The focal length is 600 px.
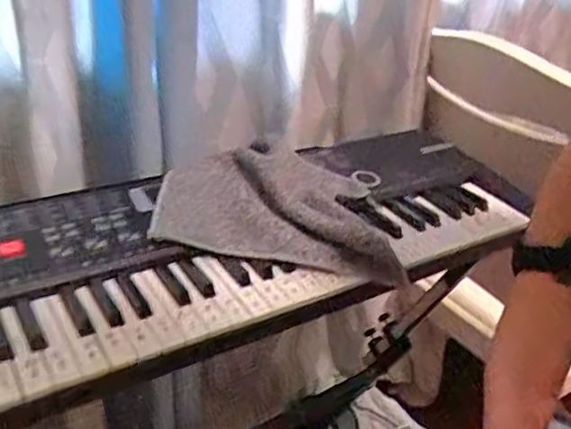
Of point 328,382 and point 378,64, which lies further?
point 328,382

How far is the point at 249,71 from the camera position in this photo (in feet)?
2.792

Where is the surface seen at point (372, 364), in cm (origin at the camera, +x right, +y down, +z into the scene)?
(15.1, 26.1, 104.2)

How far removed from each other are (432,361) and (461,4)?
837mm

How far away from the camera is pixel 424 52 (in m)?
0.883

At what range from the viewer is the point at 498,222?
2.195 ft

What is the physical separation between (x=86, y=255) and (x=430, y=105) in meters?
0.621

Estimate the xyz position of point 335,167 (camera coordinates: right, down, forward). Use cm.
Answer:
(5.7, -5.4, 67.8)

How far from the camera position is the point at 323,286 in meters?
0.515

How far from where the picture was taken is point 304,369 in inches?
50.06

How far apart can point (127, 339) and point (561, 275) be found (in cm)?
33.5

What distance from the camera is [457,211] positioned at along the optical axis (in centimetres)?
66.9

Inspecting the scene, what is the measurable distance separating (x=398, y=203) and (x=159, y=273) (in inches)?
11.09

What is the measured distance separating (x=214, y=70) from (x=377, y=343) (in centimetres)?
53.8

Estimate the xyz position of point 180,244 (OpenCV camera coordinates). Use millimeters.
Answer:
(-91, 26, 518)

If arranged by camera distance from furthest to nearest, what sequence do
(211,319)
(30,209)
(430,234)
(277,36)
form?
(277,36) → (430,234) → (30,209) → (211,319)

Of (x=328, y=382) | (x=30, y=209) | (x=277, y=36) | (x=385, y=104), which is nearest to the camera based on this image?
(x=30, y=209)

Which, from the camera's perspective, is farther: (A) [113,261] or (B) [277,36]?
(B) [277,36]

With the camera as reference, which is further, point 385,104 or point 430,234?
point 385,104

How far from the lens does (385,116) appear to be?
0.943 meters

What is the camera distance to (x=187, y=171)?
0.605 meters

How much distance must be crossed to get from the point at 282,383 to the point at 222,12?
803 mm

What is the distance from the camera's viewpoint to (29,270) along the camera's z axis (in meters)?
0.461
